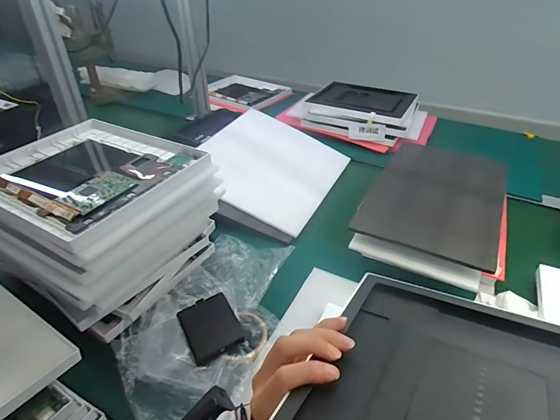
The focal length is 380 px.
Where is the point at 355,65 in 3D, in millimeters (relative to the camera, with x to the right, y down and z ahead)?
(524, -1003, 2618)

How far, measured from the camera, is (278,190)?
896 millimetres

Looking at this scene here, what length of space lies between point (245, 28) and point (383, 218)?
1.437m

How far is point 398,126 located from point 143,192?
0.743 m

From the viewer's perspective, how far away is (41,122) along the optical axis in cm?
113.5

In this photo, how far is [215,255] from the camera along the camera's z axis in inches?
30.28

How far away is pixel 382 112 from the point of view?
105.7 centimetres

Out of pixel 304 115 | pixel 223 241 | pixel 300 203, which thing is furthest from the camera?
pixel 304 115

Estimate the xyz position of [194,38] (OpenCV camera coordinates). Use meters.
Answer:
(-0.277, -0.560, 1.252)

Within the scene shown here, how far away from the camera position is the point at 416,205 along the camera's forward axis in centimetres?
68.7

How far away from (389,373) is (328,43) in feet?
7.721

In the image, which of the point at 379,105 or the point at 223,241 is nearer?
the point at 223,241

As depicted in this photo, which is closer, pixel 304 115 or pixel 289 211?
pixel 289 211

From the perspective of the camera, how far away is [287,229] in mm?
794

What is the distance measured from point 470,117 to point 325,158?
0.559 metres

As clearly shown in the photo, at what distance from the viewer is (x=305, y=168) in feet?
3.649

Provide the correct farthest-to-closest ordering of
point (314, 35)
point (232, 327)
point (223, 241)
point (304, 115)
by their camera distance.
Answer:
1. point (314, 35)
2. point (304, 115)
3. point (223, 241)
4. point (232, 327)

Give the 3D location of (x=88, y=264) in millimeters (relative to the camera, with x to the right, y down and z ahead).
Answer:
(-243, 69, 495)

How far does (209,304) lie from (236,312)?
0.187 feet

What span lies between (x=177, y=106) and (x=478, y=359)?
5.129 ft

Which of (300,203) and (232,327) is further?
(300,203)

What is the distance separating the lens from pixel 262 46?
77.44 inches

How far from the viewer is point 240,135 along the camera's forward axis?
1043 mm
